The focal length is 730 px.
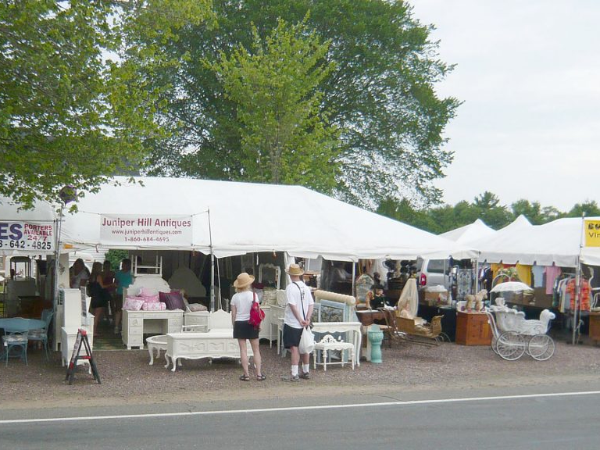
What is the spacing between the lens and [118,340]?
15.4 m

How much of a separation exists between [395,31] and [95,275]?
20.1 metres

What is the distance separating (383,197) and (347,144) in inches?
129

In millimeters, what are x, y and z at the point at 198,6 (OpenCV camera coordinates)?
(-2129, -4560, 15174)

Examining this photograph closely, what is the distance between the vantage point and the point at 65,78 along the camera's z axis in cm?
1048

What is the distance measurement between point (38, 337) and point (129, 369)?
78.2 inches

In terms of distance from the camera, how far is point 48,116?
1123 cm

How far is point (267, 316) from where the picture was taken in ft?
49.0

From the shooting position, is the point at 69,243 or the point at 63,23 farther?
the point at 69,243

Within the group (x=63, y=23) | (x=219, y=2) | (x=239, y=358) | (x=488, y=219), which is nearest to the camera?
(x=63, y=23)

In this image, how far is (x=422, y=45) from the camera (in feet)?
112

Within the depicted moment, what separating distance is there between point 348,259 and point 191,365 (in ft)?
13.8

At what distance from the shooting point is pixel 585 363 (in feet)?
45.9

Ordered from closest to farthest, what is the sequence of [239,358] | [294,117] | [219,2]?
[239,358] < [294,117] < [219,2]

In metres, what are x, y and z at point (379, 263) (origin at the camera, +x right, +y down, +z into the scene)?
(2.31, 1.13, 21.43)

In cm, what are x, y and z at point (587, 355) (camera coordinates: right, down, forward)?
(580, 264, 1504)

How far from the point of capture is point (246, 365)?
1120 centimetres

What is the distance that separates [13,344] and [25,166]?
330cm

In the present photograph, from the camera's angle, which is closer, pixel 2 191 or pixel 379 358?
pixel 2 191

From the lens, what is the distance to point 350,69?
32642 millimetres

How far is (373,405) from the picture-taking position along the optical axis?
31.1 feet

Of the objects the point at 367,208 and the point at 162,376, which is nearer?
the point at 162,376

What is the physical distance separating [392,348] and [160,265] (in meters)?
5.59
